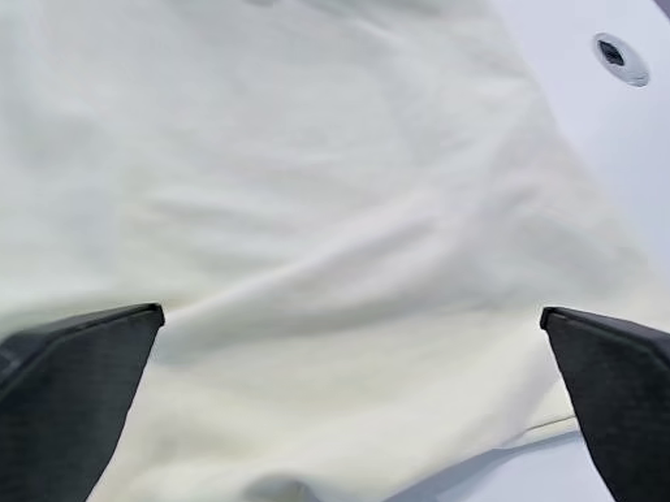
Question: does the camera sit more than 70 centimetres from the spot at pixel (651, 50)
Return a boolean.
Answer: false

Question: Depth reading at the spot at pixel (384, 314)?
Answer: around 16.4 centimetres

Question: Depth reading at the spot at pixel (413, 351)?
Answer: around 15.9 centimetres

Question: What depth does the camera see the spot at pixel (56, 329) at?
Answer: around 6.9 centimetres

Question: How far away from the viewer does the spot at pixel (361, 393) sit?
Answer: around 14.7 centimetres

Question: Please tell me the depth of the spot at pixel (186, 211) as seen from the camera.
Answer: around 16.9 centimetres

